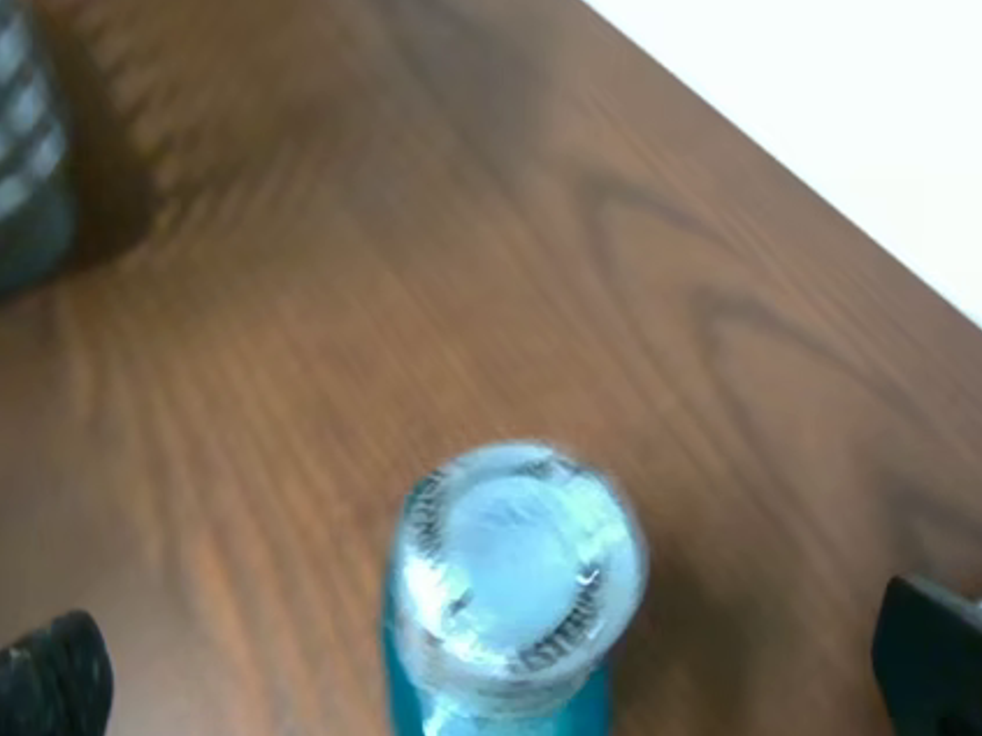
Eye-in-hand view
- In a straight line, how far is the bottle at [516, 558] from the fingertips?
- 1.5 cm.
